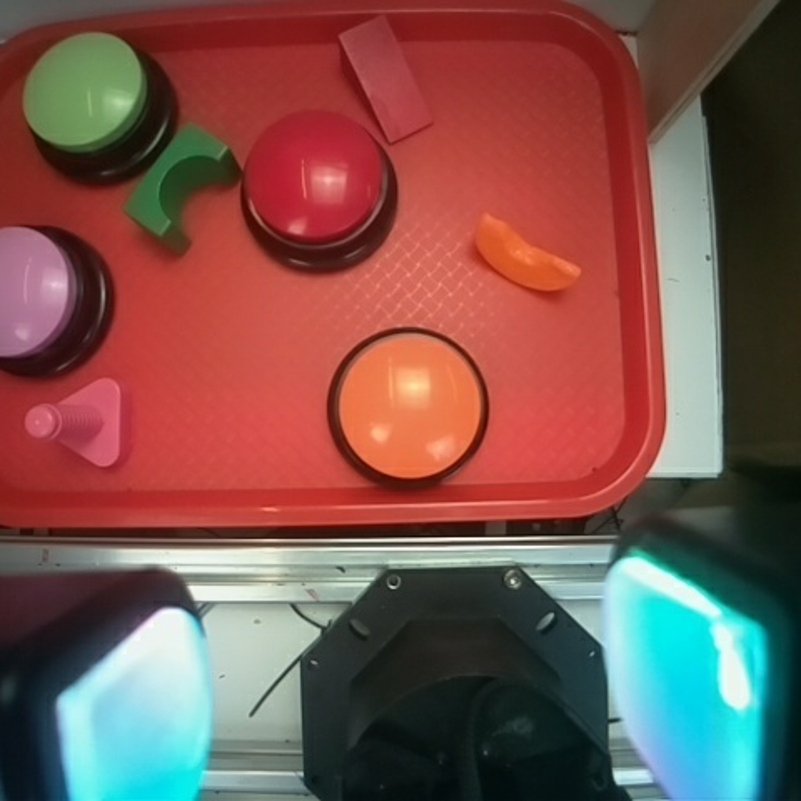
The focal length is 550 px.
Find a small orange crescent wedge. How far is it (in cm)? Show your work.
Location: (528, 256)
Endpoints: (475, 232), (568, 288)
Span in the image = sqrt((568 - 475)**2 + (288 - 232)**2) = 109 px
Actual span ~ 6.0 cm
Distance = focal length * actual span / span in the image = 550 * 6.0 / 109 = 30.3 cm
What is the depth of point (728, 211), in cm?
32.6
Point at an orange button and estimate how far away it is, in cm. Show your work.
Location: (409, 404)
Endpoints: (341, 447), (475, 367)
Span in the image = sqrt((475 - 341)**2 + (447 - 367)**2) = 156 px
Actual span ~ 8.2 cm
Distance = focal length * actual span / span in the image = 550 * 8.2 / 156 = 28.9 cm
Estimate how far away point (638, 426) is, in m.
0.310
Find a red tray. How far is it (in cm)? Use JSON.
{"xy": [568, 418], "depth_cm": 31.7}
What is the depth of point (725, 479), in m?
0.327
